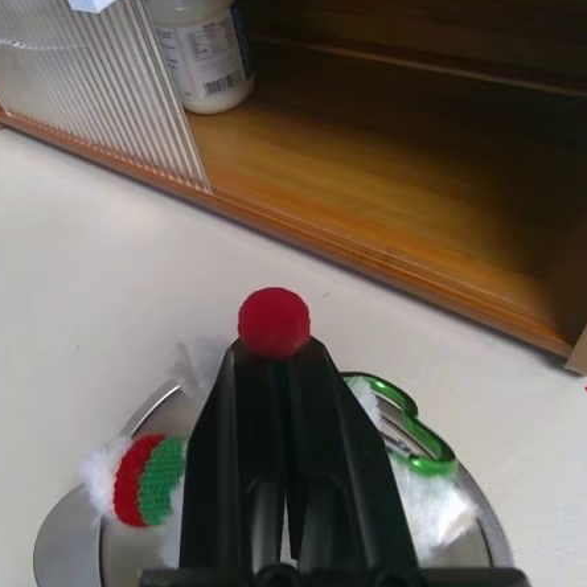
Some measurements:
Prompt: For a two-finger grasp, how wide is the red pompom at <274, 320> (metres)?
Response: 0.013

